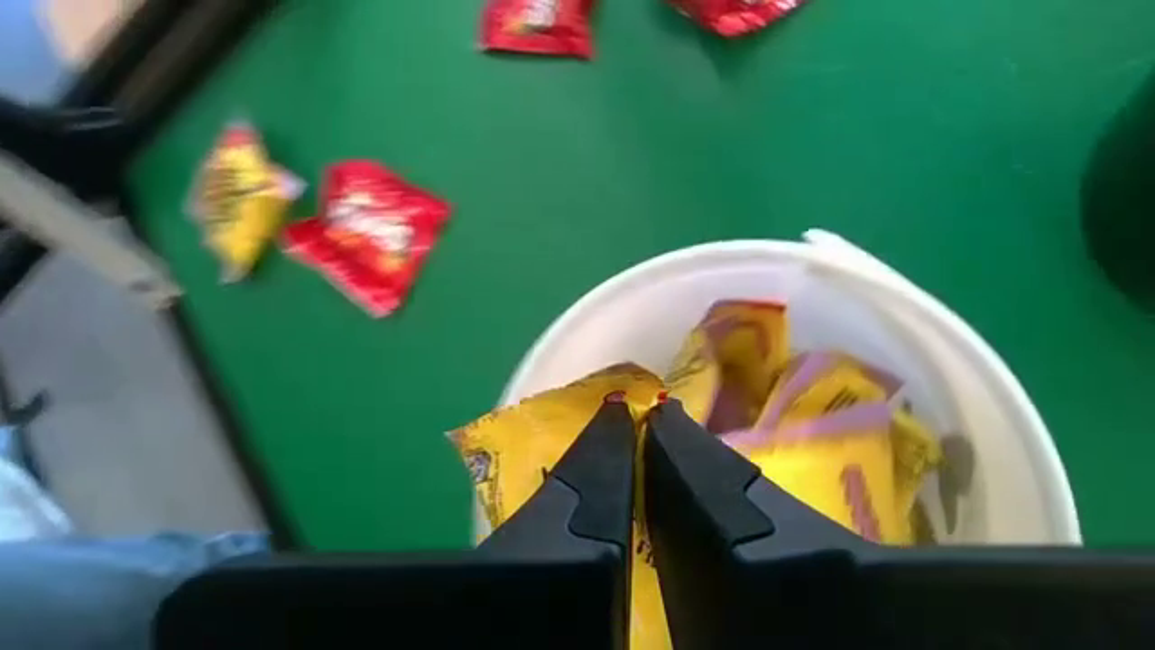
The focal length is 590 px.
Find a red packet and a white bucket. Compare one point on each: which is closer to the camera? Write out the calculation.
Red packet: at (367, 242), depth ≈ 32.3 cm
White bucket: at (859, 313), depth ≈ 16.8 cm
Compare the depths: 16.8 < 32.3
Closer: white bucket
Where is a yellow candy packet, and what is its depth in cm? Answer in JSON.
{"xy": [246, 190], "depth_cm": 33.5}
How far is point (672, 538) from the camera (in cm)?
7.9
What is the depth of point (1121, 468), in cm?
21.7
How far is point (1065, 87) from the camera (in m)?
0.234
